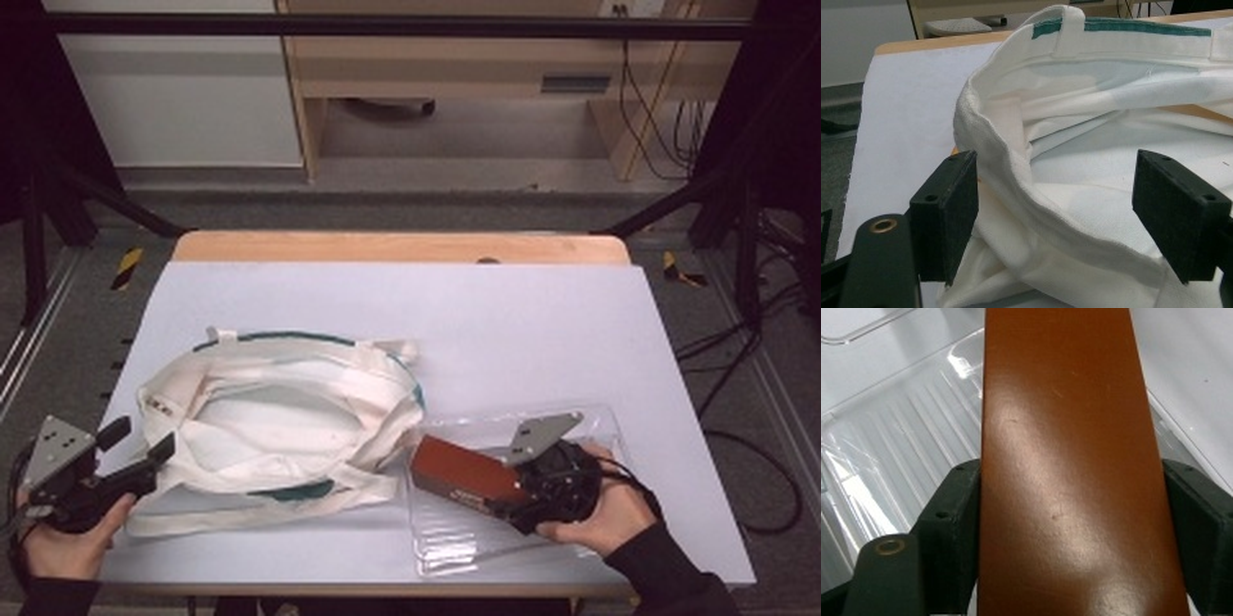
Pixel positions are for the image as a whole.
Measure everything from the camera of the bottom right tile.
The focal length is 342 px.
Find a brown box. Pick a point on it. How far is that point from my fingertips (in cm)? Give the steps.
Where the fingertips would meet: at (1067, 488), depth ≈ 11.2 cm
Brown box: at (1070, 480), depth ≈ 8.8 cm
Forward = object depth - fingertip depth = 8.8 - 11.2 = -2.4 cm
Right of the fingertips ≈ -0.1 cm
Down from the fingertips ≈ -0.4 cm
Total distance = √(forward² + right² + down²) = √((-2.4)² + (-0.1)² + (-0.4)²) = 2.4 cm
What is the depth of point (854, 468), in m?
0.157
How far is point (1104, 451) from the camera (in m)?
0.091
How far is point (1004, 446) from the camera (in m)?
0.092
